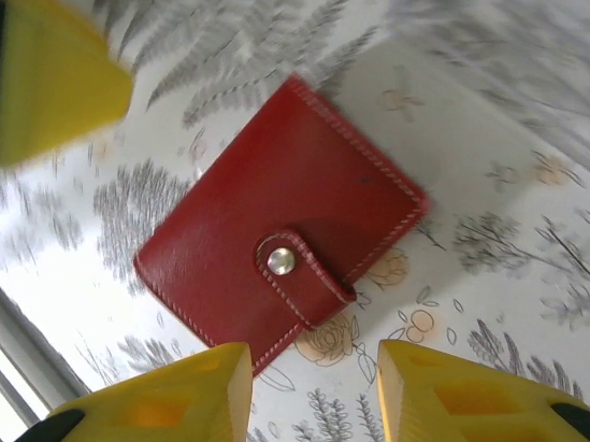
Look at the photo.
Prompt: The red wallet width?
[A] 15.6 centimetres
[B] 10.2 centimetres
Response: B

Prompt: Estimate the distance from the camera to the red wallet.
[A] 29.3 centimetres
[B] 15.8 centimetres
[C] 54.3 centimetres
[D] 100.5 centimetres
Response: B

